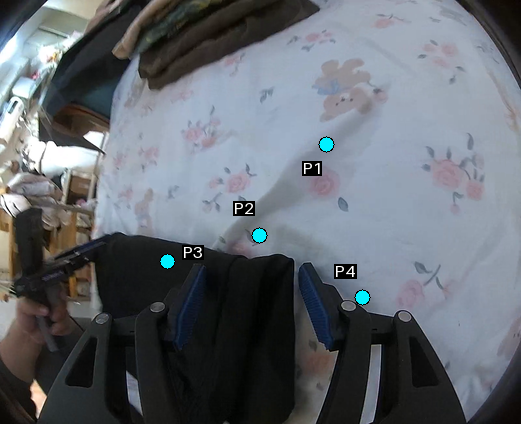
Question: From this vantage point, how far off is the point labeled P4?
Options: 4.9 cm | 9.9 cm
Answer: 9.9 cm

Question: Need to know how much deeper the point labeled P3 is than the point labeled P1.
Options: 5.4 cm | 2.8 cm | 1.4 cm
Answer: 2.8 cm

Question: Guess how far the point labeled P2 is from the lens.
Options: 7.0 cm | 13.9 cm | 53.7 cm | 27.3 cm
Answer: 13.9 cm

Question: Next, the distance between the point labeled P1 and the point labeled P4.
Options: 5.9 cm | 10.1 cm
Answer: 10.1 cm

